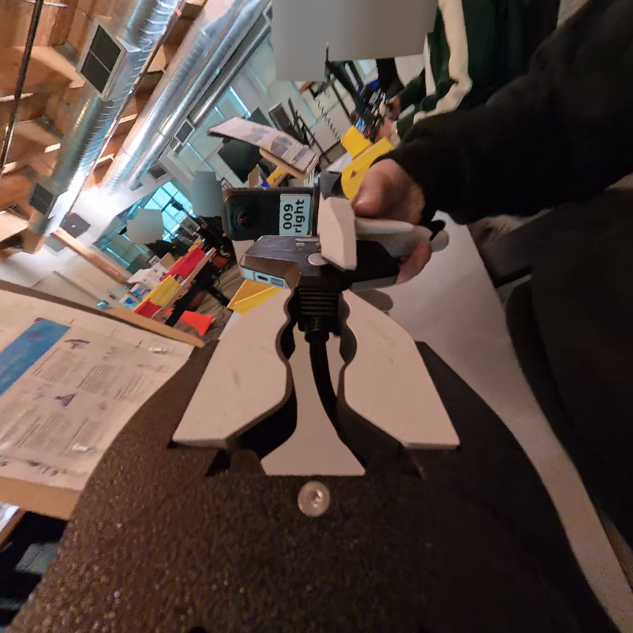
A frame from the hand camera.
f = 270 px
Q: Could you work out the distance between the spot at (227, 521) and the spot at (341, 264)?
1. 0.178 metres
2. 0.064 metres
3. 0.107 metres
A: 3.
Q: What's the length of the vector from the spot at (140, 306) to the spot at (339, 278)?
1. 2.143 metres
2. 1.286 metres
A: 1.
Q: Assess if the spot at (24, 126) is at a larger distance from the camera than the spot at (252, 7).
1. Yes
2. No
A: 2.
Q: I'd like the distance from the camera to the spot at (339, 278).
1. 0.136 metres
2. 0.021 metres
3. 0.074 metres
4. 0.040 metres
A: 1.
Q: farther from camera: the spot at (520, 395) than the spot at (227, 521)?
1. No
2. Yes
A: 2.
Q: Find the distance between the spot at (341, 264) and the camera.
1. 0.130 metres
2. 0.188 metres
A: 1.
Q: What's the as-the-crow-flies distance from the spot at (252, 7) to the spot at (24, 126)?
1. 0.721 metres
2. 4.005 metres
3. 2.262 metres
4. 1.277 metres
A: 2.
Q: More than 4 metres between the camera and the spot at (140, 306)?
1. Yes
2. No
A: 2.
